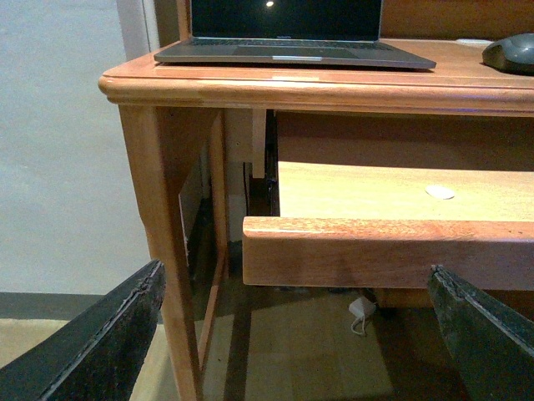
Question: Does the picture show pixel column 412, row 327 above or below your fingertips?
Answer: below

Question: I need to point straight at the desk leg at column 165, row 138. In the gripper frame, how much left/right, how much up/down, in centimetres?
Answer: left by 11.5; down by 4.5

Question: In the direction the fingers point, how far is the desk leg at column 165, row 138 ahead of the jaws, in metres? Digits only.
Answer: 0.262

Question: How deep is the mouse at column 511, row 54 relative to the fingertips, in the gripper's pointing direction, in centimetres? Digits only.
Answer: 31.6

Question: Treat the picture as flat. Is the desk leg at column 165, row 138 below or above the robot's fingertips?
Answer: above

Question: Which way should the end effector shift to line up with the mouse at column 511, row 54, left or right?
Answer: right

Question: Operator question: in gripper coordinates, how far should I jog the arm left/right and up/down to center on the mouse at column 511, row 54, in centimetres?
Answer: right by 25.8; up by 3.1

